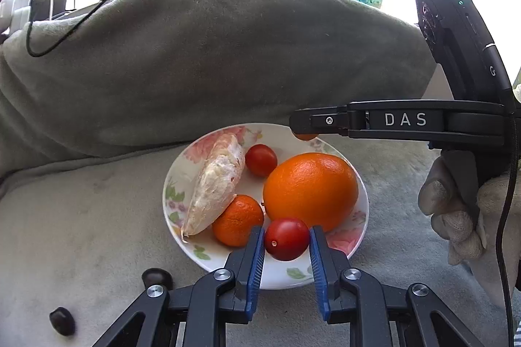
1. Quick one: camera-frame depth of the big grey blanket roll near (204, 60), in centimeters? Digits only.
19.0
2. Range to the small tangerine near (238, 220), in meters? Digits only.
0.150
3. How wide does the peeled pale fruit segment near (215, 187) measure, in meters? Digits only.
0.028
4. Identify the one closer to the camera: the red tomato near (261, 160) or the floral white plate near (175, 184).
floral white plate
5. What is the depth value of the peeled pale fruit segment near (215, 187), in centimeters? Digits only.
14.1
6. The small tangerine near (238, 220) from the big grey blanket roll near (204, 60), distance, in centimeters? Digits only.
15.7
